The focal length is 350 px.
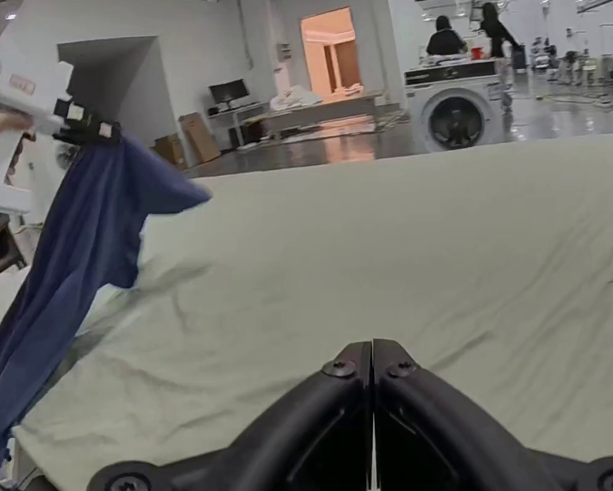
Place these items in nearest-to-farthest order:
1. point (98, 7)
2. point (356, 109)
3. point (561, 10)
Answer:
point (356, 109) → point (98, 7) → point (561, 10)

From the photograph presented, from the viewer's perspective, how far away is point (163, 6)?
4893 mm

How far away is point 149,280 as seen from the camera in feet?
2.321

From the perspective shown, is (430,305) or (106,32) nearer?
(430,305)

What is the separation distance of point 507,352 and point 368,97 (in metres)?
2.045

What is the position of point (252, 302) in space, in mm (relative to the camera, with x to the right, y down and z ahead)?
(-87, 90, 550)

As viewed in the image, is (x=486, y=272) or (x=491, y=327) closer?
(x=491, y=327)

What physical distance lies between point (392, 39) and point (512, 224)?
22.505 ft

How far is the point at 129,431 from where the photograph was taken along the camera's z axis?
13.93 inches

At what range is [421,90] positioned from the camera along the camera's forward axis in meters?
1.914

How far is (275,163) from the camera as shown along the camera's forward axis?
4.607m

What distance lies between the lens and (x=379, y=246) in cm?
60.3

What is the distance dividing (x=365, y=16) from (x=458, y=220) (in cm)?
701.1

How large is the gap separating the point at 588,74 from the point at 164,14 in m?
8.988

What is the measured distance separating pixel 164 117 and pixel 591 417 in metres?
6.487

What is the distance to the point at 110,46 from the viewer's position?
4.594 m

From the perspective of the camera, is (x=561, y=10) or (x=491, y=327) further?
(x=561, y=10)

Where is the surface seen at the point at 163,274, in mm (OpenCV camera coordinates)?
(-307, 67, 722)

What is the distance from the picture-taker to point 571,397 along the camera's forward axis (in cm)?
24.0

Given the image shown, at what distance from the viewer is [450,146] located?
2.075m

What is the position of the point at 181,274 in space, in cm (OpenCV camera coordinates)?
(-25.8, 6.4, 70.0)

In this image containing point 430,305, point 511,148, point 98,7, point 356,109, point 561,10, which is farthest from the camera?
point 561,10

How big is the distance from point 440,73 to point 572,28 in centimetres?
764.5
